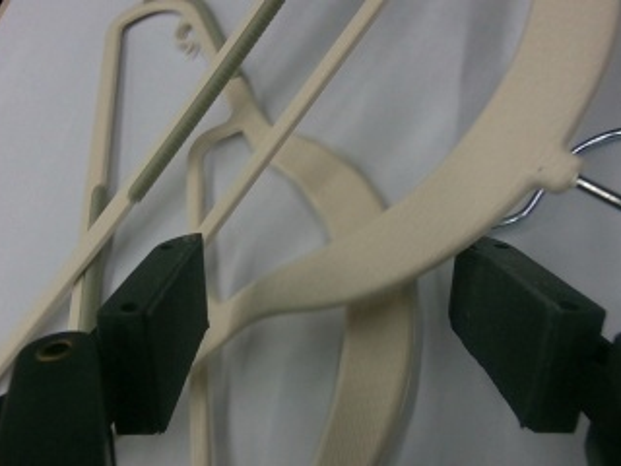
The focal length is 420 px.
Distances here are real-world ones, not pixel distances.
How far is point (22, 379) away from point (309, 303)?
7.5 centimetres

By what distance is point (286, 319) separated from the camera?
5.23 inches

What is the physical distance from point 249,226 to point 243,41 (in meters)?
0.078

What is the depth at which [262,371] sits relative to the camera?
129mm

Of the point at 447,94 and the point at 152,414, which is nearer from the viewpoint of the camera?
the point at 152,414

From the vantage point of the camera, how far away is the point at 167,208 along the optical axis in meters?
0.176

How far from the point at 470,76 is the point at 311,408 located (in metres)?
0.117

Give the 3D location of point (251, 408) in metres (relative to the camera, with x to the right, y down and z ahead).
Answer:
(-0.018, 0.053, 0.126)

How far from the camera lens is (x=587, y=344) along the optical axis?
0.066m

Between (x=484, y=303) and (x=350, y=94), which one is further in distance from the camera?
(x=350, y=94)

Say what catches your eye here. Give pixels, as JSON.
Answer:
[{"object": "cream hanger", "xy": [429, 241]}]

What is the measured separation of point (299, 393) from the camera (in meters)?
0.122

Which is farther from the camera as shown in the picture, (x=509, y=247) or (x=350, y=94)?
(x=350, y=94)

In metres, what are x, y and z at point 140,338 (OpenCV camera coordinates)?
(-0.027, 0.017, 0.067)

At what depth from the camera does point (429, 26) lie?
158 mm

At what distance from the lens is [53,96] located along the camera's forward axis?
26.3 centimetres

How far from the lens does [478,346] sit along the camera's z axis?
8.6 centimetres
